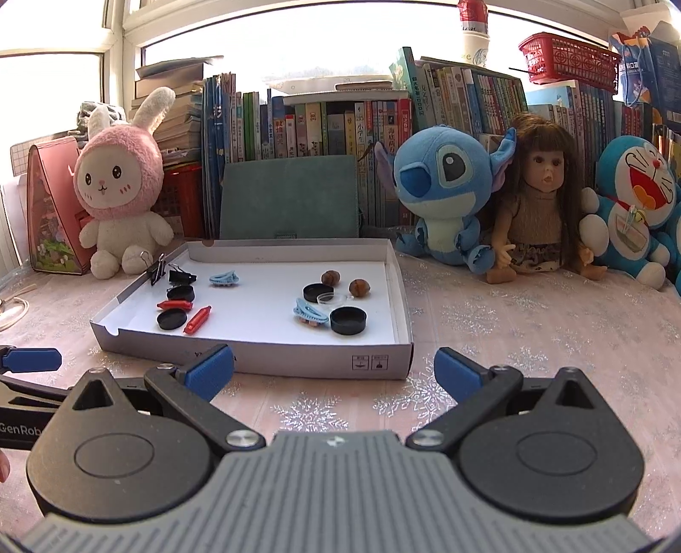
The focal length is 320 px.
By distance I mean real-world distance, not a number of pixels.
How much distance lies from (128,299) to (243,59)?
685mm

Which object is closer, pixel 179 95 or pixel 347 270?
pixel 347 270

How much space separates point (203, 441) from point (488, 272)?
14.99 inches

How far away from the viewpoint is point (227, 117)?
45.8 centimetres

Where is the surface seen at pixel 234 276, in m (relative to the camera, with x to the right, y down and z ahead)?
(-0.126, 0.007, 0.374)

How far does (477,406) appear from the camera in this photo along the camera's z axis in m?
0.067

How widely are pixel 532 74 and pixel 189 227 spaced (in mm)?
724

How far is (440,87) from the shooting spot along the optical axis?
0.463 m

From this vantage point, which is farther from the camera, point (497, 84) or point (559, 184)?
point (497, 84)

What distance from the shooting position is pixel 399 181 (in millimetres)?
396

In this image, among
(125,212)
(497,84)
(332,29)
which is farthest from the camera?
(332,29)

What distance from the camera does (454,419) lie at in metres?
0.062

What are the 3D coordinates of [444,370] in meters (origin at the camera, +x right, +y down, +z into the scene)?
(0.044, 0.040, 0.120)

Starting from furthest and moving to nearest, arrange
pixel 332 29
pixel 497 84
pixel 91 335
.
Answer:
pixel 332 29 → pixel 497 84 → pixel 91 335

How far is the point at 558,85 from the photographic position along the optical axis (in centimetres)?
39.7

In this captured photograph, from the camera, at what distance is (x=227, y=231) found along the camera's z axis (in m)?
0.466

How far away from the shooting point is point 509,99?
44.6cm

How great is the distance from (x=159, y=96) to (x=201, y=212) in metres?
0.225

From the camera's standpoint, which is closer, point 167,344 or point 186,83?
point 167,344

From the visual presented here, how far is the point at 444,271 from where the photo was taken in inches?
15.70

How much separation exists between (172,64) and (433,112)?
48.2cm

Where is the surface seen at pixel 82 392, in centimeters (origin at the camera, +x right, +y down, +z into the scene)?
(-7.0, 3.3, 6.1)

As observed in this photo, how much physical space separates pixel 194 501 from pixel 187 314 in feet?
1.026
